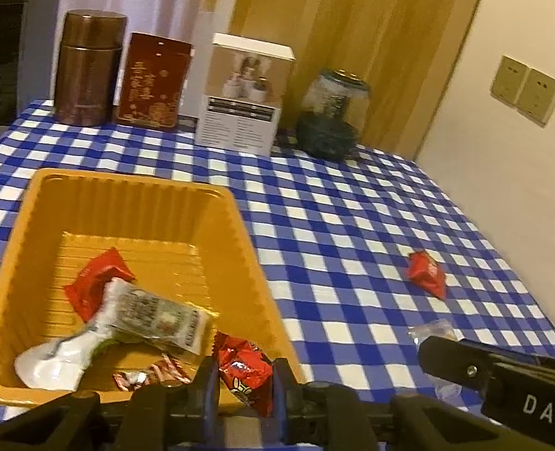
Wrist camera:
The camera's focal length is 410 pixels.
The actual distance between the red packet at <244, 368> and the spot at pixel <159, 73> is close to 60.5 centimeters.
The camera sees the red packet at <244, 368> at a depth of 14.4 centimeters.
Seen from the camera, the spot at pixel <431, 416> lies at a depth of 8.1 centimeters.
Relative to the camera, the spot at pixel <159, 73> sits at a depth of 63.0 centimeters.
